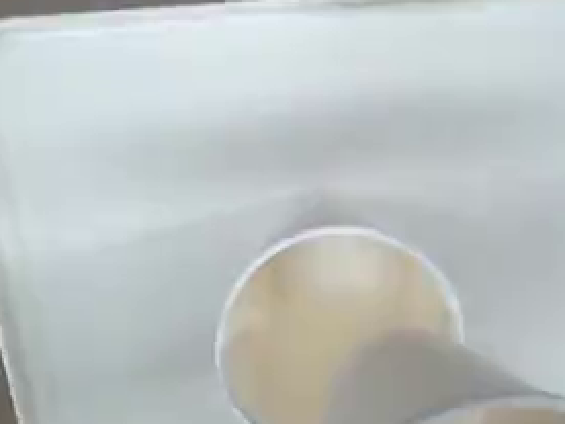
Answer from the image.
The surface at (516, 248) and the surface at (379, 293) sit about 2.5 in from each other.
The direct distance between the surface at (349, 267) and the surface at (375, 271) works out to 0.5 in.
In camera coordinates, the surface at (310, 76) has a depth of 12.9 in.
